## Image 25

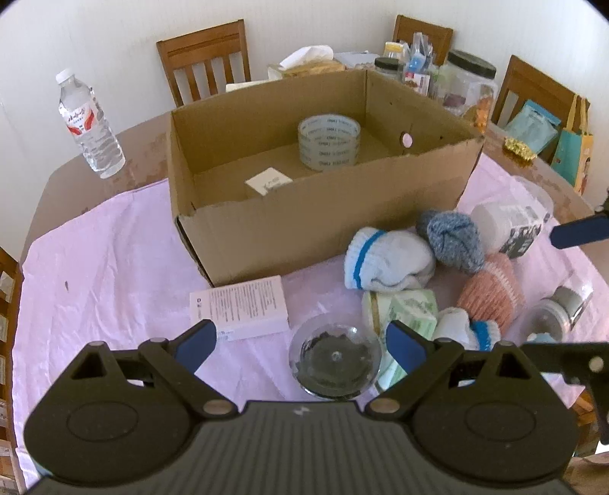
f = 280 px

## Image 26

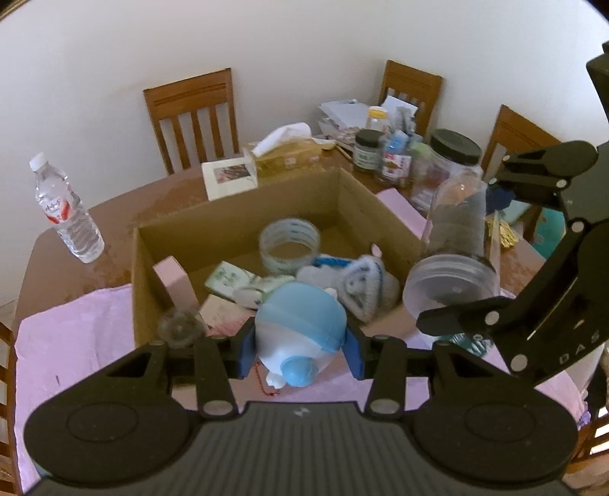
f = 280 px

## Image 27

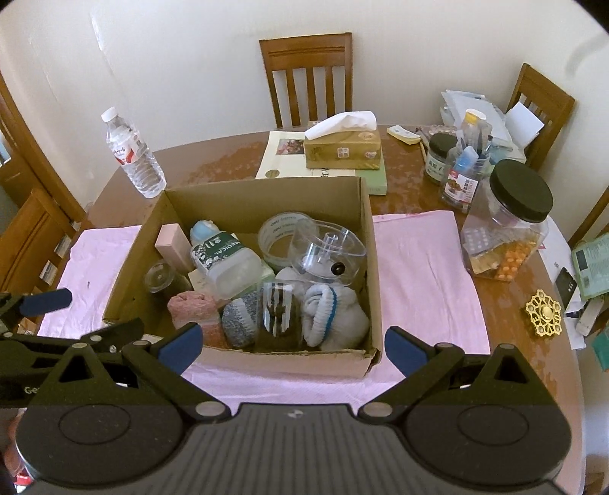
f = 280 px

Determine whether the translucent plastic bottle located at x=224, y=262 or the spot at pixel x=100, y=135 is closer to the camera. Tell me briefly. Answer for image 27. Pretty sure it's the translucent plastic bottle located at x=224, y=262.
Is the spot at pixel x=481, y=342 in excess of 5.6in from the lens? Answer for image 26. Yes
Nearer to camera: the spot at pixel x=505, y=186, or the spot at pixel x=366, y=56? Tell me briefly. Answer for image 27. The spot at pixel x=505, y=186 is the nearer one.
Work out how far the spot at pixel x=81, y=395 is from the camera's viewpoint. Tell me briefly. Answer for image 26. It's about 2.0in away.
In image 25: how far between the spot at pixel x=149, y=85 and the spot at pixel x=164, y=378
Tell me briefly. 50.8in
